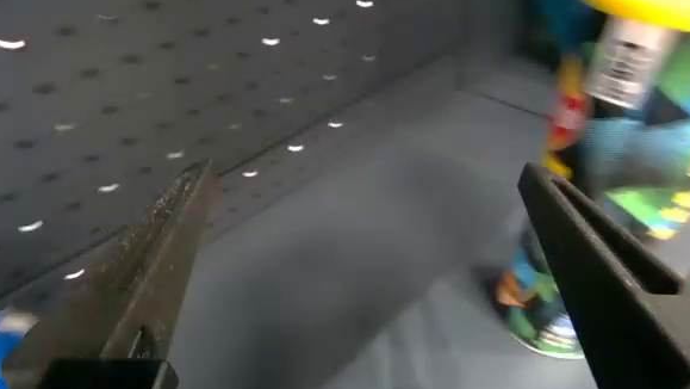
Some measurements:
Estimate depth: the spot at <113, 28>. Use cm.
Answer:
Roughly 19 cm
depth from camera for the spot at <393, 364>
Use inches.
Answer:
Roughly 10 in
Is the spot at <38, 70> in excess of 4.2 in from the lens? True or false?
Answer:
True
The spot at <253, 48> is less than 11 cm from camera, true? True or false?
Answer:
False
